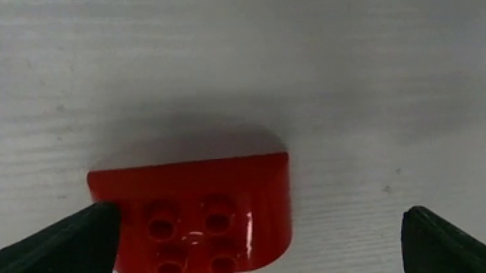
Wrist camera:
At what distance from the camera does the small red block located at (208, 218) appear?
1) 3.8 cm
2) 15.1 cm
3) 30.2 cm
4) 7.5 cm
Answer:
2) 15.1 cm
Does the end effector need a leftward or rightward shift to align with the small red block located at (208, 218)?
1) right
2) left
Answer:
2) left
